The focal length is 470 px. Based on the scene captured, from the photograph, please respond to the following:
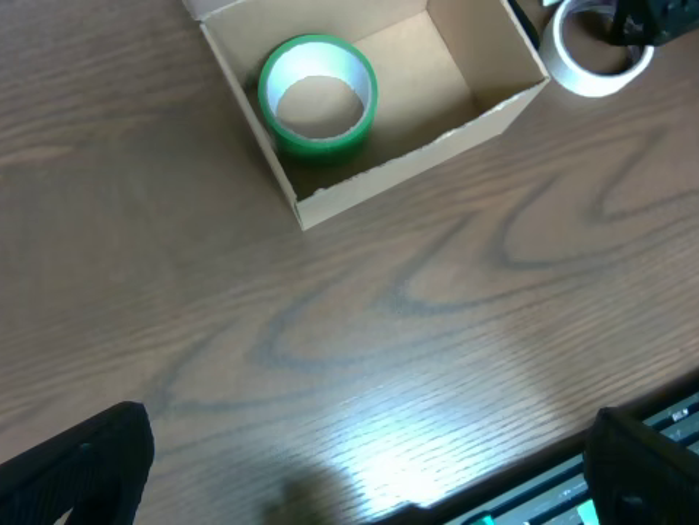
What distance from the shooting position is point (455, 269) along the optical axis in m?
0.392

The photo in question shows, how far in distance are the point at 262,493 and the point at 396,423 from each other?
117 mm

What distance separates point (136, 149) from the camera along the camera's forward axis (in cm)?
39.6

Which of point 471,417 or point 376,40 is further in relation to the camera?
point 376,40

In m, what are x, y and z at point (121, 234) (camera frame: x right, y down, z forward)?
(-0.184, -0.023, 0.387)

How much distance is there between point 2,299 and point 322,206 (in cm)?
26.8

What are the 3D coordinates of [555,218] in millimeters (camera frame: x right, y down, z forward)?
(177, -38, 400)

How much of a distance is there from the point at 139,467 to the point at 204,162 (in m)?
0.335

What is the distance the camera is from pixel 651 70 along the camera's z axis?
1.372 ft

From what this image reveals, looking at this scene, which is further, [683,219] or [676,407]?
[683,219]

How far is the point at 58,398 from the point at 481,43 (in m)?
0.427

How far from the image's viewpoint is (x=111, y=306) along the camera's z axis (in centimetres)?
38.0

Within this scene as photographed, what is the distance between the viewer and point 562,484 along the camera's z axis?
0.358 meters

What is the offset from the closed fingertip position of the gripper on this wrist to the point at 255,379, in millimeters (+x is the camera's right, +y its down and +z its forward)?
(-77, 59, 282)

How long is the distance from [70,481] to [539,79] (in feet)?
1.111

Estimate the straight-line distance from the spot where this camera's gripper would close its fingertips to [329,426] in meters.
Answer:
0.296

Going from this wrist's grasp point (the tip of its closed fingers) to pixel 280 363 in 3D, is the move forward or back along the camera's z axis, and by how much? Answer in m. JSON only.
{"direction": "forward", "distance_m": 0.284}

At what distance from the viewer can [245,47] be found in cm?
35.3

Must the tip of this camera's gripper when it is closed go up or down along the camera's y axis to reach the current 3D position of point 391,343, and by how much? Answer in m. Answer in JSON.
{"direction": "down", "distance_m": 0.032}

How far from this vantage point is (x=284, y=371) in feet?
1.242

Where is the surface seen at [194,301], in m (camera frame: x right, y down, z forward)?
(-0.124, 0.031, 0.383)

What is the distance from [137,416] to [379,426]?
1.006 feet

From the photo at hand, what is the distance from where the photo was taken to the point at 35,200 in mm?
388

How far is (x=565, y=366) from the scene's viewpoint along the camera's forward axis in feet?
1.263
